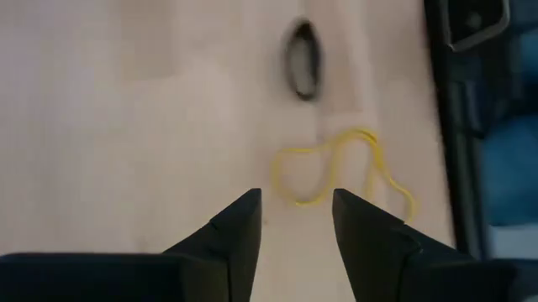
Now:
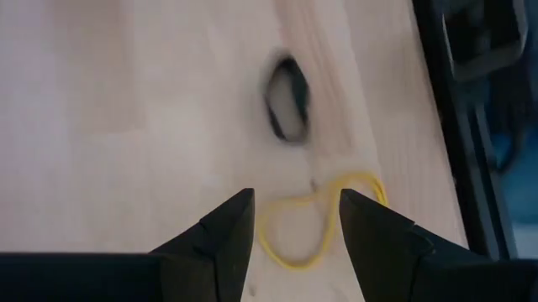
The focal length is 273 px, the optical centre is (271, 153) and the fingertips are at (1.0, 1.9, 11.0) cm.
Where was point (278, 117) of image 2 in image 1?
[295, 77]
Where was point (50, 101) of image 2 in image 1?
[104, 51]
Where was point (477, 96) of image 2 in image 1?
[468, 70]
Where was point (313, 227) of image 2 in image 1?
[317, 172]
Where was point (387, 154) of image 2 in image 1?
[385, 116]
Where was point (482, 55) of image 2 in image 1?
[474, 34]
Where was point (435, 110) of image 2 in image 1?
[432, 81]
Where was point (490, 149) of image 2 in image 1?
[476, 123]
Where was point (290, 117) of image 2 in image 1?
[305, 78]
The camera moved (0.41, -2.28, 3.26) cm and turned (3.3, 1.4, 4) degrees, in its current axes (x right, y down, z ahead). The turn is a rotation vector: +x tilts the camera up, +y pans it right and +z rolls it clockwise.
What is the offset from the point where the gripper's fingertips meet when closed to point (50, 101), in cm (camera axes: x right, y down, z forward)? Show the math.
In image 1: (104, 51)
Lens distortion: small
With the camera's turn undone = (104, 51) rotated by (-3.3, -1.4, -4) degrees = (92, 79)
Parallax in x = 92 − 50 = 42 px
Pixels from centre = 92 − 271 = -179 px
Depth = (focal length × move right − pixels from centre × move ahead) / parallax = (273 × 0.41 − (-179) × 3.26) / 42 = (111.93 − (-583.54)) / 42 = 695.47 / 42 = 16.6 cm
Right of the camera ≈ -13.6 cm
Down from the camera ≈ -3.2 cm
From the fingertips = (right, down, depth) − fingertips = (-13.6, -3.2, 16.6) − (1.0, 1.9, 11.0) = (-14.6, -5.1, 5.6) cm
Between the fingers? no
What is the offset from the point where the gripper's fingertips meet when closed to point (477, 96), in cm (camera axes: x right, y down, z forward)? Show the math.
In image 1: (468, 70)
Lens distortion: small
With the camera's turn undone = (468, 70) rotated by (-3.3, -1.4, -4) degrees = (449, 75)
Parallax in x = 449 − 477 = -28 px
Pixels from centre = 449 − 271 = 178 px
Depth = (focal length × move right − pixels from centre × move ahead) / parallax = (273 × 0.41 − 178 × 3.26) / (-28) = (111.93 − 580.28) / (-28) = -468.35 / (-28) = 16.7 cm
Right of the camera ≈ 12.8 cm
Down from the camera ≈ -3.6 cm
From the fingertips = (right, down, depth) − fingertips = (12.8, -3.6, 16.7) − (1.0, 1.9, 11.0) = (11.8, -5.5, 5.7) cm
Between the fingers? no
